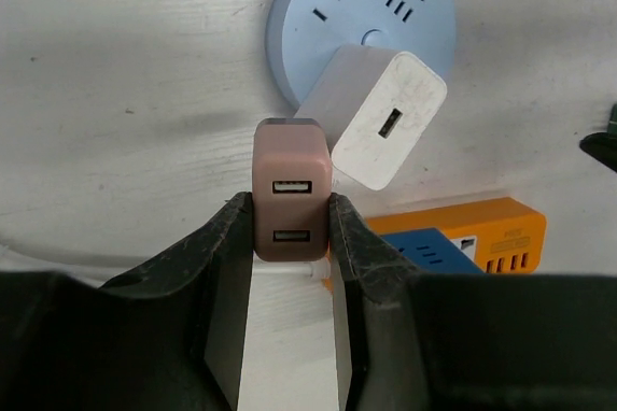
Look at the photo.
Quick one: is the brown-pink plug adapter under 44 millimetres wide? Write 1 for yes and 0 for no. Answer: 1
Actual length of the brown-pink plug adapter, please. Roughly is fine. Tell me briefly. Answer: Around 51 millimetres long.
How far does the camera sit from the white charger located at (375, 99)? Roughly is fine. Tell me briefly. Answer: Approximately 165 millimetres.
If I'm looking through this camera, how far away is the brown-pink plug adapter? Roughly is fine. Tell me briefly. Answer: That's 132 millimetres.
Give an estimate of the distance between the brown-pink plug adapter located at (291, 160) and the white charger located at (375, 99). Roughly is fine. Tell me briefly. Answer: It comes to 51 millimetres.
